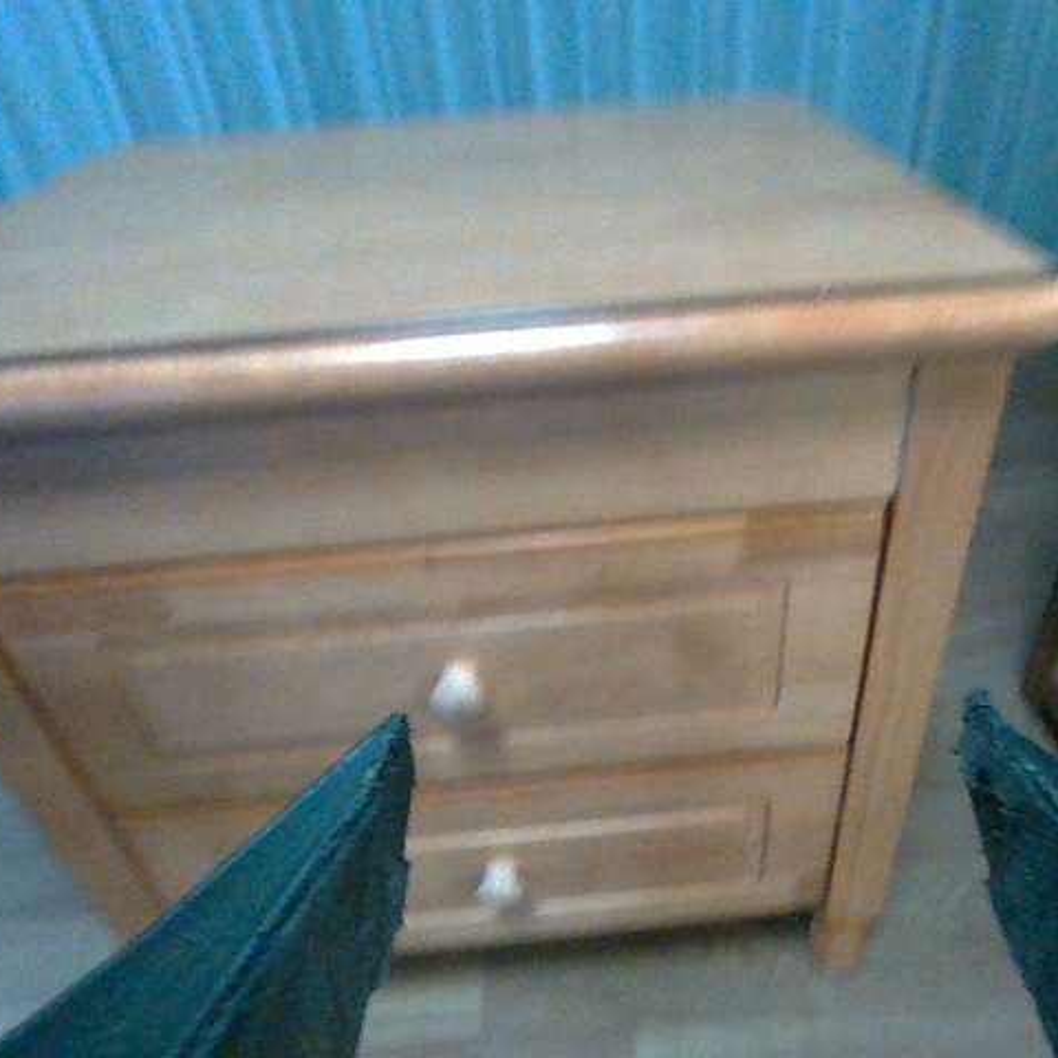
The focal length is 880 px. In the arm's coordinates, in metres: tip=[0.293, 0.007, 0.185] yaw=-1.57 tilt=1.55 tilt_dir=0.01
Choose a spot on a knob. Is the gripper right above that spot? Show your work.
Knob: pixel (457, 699)
Spot straight below the gripper: (681, 936)
Error right in the image ≈ -0.091 m
Error up in the image ≈ 0.231 m
Image right, in the arm's axes = (cos(yaw), sin(yaw)) = (cos(-1.57), sin(-1.57)) = (0.001, -1.000)
Image up, in the arm's axes = (-sin(yaw), cos(yaw)) = (1.000, 0.001)
Move = error right × image right + error up × image up = -0.091 × (0.001, -1.000) + 0.231 × (1.000, 0.001) = (0.231, 0.091) m
Target = tip + move = (0.293, 0.007) + (0.231, 0.091) = (0.524, 0.098) m
Length of the move = √(0.231² + 0.091²) = 0.248 m
Lined up (within 0.02 m)? 0.248 ≥ 0.02, so no
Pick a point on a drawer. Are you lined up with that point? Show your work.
Drawer: pixel (657, 640)
Spot straight below the gripper: (681, 936)
Error right in the image ≈ 0.001 m
Error up in the image ≈ 0.248 m
Image right, in the arm's axes = (cos(yaw), sin(yaw)) = (cos(-1.57), sin(-1.57)) = (0.001, -1.000)
Image up, in the arm's axes = (-sin(yaw), cos(yaw)) = (1.000, 0.001)
Move = error right × image right + error up × image up = 0.001 × (0.001, -1.000) + 0.248 × (1.000, 0.001) = (0.248, -0.001) m
Target = tip + move = (0.293, 0.007) + (0.248, -0.001) = (0.541, 0.006) m
Length of the move = √(0.248² + (-0.001)²) = 0.248 m
Lined up (within 0.02 m)? 0.248 ≥ 0.02, so no
